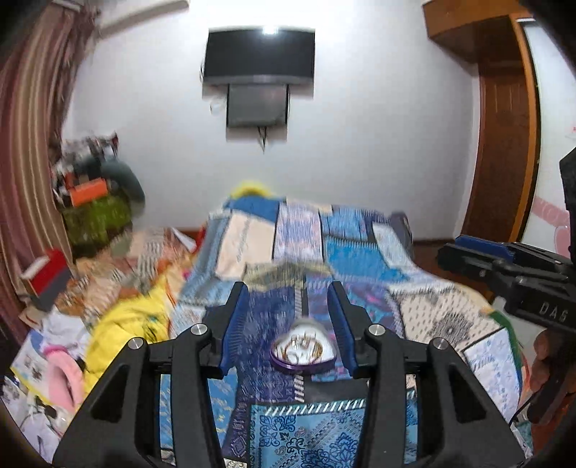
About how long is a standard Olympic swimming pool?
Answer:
An Olympic swimming pool is about 50 metres long.
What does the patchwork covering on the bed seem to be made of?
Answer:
Fabric
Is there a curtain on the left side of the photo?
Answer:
Yes, there is.
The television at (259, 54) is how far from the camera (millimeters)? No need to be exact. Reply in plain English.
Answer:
The television at (259, 54) appears at a camera distance of 1076 mm.
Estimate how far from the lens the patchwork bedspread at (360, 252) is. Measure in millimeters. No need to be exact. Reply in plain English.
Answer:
Looking through the camera, the patchwork bedspread at (360, 252) is about 756 mm away.
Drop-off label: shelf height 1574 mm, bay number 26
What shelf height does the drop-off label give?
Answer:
1574 mm
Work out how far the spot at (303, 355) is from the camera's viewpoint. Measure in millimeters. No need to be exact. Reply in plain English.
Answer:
The spot at (303, 355) sits 294 mm from the camera.
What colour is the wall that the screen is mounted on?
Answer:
The wall is white.
